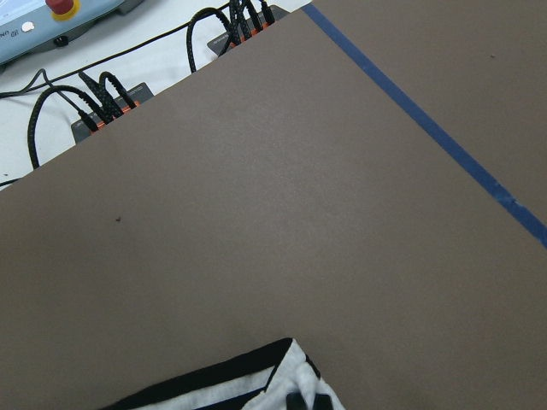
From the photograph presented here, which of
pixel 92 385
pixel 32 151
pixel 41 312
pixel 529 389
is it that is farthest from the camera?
pixel 32 151

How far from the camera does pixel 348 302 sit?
0.772ft

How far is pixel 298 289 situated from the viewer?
242 mm

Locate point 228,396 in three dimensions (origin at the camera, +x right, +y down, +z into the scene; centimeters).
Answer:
(-2.5, 10.5, 21.5)

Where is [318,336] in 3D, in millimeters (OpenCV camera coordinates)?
(25, 78, 230)

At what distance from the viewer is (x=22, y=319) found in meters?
0.258

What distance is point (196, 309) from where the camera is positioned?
9.66 inches

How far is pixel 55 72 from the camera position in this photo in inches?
19.09

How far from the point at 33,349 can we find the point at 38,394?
27 mm

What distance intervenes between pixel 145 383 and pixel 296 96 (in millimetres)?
218

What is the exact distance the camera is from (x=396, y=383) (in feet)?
0.707

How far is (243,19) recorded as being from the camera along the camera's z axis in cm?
39.7

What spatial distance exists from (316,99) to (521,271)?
0.176m

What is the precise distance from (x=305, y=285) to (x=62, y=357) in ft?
0.514

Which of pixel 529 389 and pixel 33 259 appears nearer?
pixel 529 389

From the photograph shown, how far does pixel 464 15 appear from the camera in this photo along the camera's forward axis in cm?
30.9

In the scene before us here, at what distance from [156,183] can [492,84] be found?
0.250 m

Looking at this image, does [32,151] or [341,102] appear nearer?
[341,102]

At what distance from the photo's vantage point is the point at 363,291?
0.237 metres

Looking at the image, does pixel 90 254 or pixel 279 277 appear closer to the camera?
pixel 279 277

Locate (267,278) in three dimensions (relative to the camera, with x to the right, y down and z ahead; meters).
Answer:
(-0.004, 0.047, 0.247)

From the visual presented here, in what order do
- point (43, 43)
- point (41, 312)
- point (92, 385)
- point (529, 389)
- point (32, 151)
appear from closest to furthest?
point (529, 389), point (92, 385), point (41, 312), point (32, 151), point (43, 43)

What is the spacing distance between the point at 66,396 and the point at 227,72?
0.251 m
